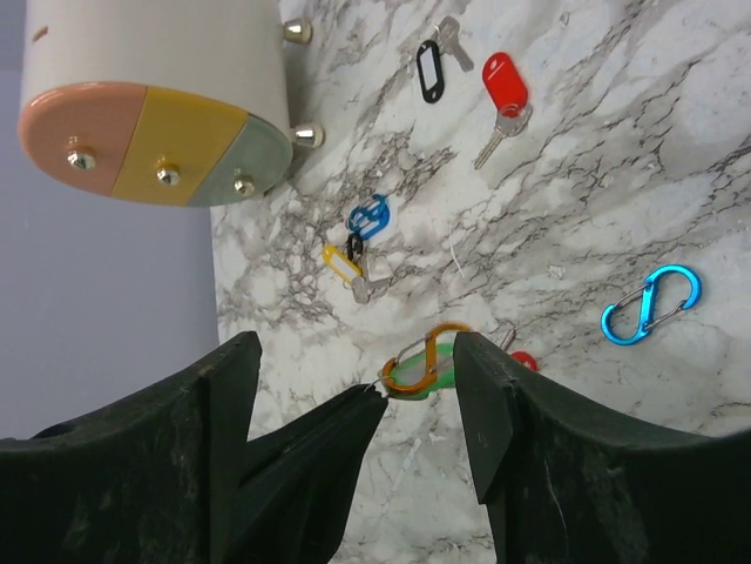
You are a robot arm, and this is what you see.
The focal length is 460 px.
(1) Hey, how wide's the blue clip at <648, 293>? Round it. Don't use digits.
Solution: Two centimetres.
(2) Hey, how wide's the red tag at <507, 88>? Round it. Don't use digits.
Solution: Two centimetres.
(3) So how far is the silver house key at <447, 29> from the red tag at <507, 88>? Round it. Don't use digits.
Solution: Eight centimetres.
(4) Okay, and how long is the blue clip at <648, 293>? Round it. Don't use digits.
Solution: Five centimetres.
